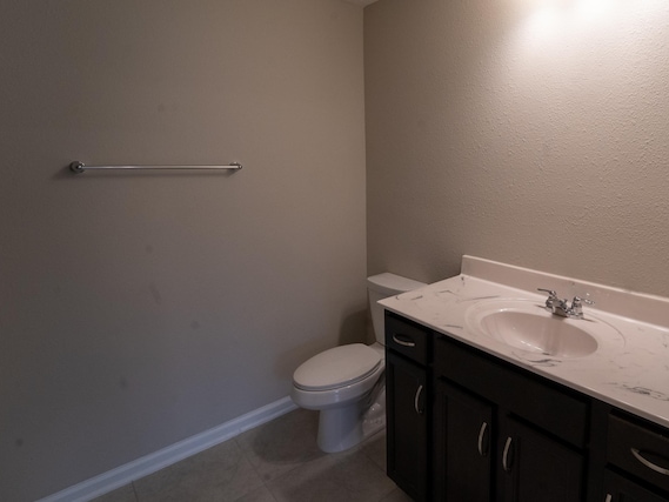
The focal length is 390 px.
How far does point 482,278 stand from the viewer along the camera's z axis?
176 cm

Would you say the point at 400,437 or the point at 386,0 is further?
the point at 386,0

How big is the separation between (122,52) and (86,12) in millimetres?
163

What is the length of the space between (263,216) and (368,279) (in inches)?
26.7

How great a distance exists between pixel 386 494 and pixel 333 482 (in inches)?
9.6

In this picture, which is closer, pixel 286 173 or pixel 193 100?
pixel 193 100

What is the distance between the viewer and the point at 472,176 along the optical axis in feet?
5.72

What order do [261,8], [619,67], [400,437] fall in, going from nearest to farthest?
[619,67] → [400,437] → [261,8]

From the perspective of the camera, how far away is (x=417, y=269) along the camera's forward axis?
210cm

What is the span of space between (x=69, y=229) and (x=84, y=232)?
5cm

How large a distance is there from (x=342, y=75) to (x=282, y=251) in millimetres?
1051

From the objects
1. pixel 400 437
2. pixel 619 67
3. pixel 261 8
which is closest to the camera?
pixel 619 67

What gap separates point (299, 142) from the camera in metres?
2.08

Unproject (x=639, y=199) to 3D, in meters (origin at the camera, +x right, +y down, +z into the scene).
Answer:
(1.00, -0.17, 1.25)

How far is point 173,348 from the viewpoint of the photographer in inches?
72.8

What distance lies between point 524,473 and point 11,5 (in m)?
2.26

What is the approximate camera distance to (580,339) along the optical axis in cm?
127

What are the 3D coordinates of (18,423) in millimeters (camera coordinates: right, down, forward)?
(-1237, 677, 1530)

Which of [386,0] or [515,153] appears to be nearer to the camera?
[515,153]

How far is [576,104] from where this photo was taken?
1.36 meters

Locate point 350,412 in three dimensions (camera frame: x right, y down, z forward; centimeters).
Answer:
(8, 81, 195)

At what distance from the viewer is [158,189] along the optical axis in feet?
5.62

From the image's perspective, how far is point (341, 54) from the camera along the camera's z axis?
2162 mm
